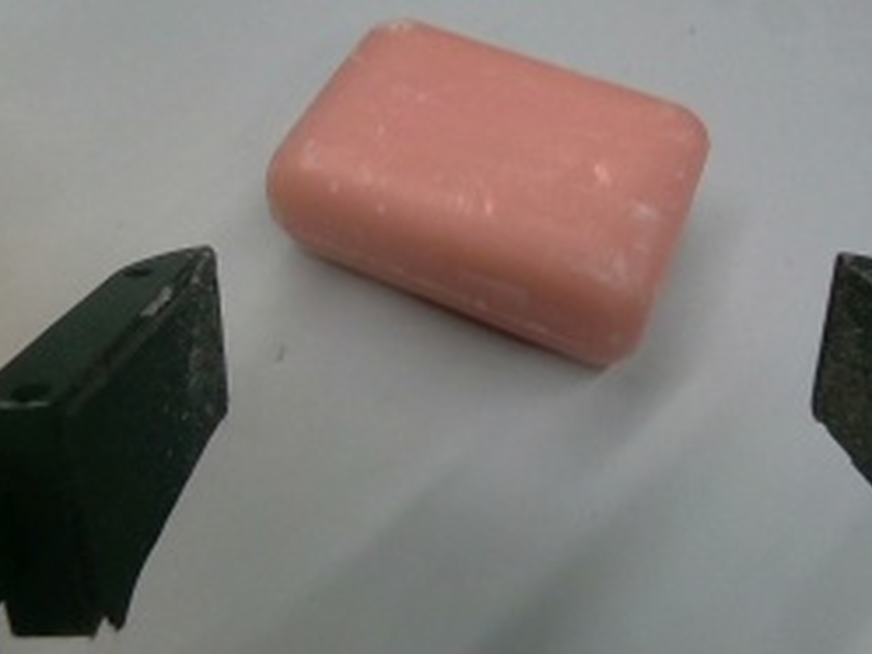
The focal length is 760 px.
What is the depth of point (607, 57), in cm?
19.9
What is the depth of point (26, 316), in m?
0.15
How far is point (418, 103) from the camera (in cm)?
14.8
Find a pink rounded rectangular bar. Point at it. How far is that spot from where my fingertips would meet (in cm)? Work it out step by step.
Where the fingertips would meet: pixel (509, 299), depth ≈ 11.4 cm
Pink rounded rectangular bar: pixel (492, 187), depth ≈ 13.8 cm
Forward = object depth - fingertip depth = 13.8 - 11.4 = 2.4 cm
Right of the fingertips ≈ -0.1 cm
Down from the fingertips ≈ -1.9 cm
Total distance = √(forward² + right² + down²) = √(2.4² + (-0.1)² + (-1.9)²) = 3.1 cm
